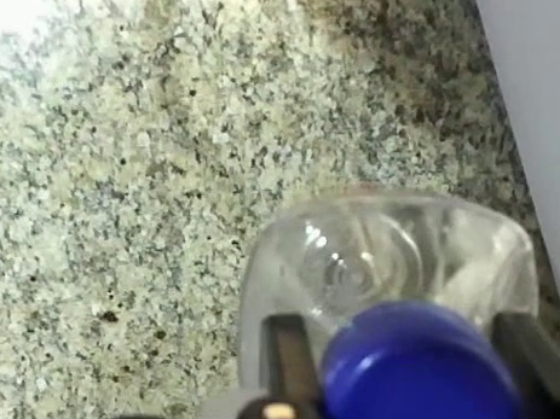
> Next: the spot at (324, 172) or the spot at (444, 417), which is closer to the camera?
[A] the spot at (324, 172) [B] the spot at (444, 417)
[B] the spot at (444, 417)
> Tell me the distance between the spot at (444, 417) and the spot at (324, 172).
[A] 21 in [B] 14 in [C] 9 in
[A] 21 in
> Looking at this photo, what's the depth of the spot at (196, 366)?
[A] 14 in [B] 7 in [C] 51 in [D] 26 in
[D] 26 in
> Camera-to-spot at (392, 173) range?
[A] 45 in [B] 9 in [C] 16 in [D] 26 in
[D] 26 in
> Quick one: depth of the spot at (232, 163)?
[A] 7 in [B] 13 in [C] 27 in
[C] 27 in
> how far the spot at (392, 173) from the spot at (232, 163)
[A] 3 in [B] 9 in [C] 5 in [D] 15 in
[C] 5 in
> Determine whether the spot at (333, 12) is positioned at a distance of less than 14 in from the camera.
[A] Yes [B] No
[B] No
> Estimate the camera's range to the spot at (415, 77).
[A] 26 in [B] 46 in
[A] 26 in
